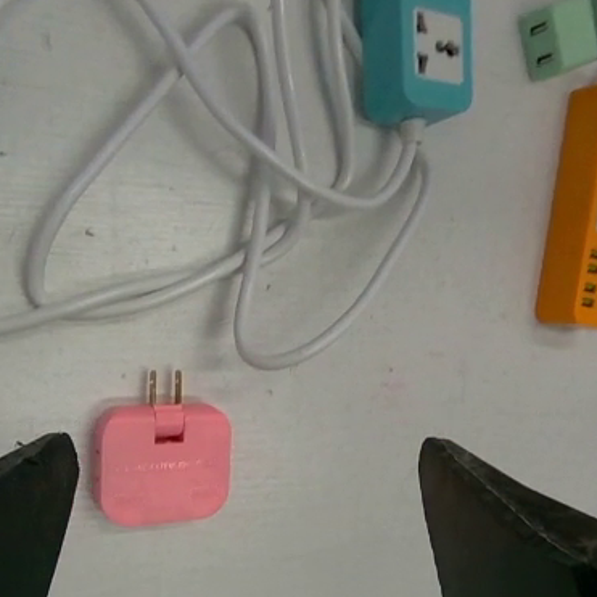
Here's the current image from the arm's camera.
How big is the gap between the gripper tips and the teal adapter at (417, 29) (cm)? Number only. 26
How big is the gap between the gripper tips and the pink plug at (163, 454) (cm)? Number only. 16
